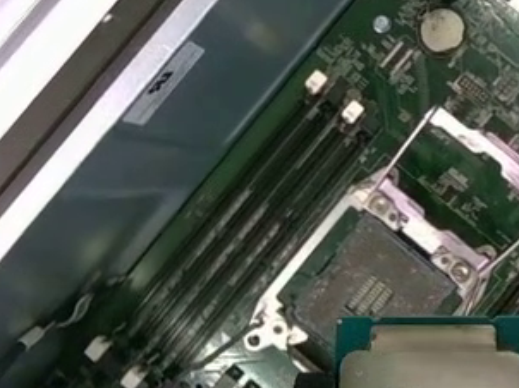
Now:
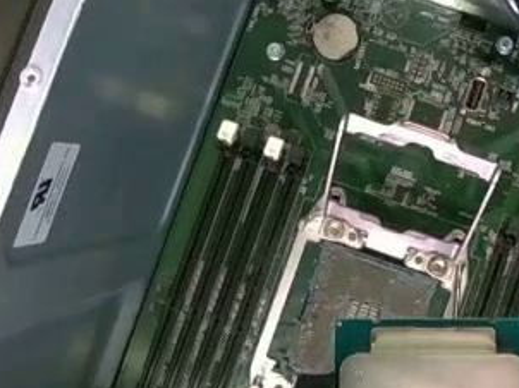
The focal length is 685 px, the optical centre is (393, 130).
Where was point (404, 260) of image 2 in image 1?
[432, 255]
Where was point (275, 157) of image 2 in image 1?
[351, 120]
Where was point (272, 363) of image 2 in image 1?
[279, 305]
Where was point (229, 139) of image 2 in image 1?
[315, 89]
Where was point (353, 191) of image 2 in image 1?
[407, 176]
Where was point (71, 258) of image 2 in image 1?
[153, 147]
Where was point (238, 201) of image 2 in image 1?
[300, 148]
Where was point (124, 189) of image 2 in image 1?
[215, 102]
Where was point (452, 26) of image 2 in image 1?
out of view
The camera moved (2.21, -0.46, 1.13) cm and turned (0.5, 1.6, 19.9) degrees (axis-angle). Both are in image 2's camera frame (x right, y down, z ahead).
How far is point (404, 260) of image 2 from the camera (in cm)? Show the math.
In image 1: (432, 255)
Lens distortion: small
Without the rotation = (432, 255) rotated by (-0.5, -1.6, -19.9) degrees = (454, 243)
Parallax in x = 454 - 404 = 50 px
Pixels from centre = 454 - 393 = 61 px
Depth = (focal length · move right - pixels from centre · move ahead) / parallax = (685 · 2.21 - 61 · 1.13) / 50 = (1513.85 - 68.93) / 50 = 1444.92 / 50 = 28.9 cm
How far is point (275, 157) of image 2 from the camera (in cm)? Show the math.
In image 1: (351, 120)
Lens distortion: small
Without the rotation = (351, 120) rotated by (-0.5, -1.6, -19.9) degrees = (332, 144)
Parallax in x = 332 - 275 = 57 px
Pixels from centre = 332 - 393 = -61 px
Depth = (focal length · move right - pixels from centre · move ahead) / parallax = (685 · 2.21 - (-61) · 1.13) / 57 = (1513.85 - (-68.93)) / 57 = 1582.78 / 57 = 27.8 cm
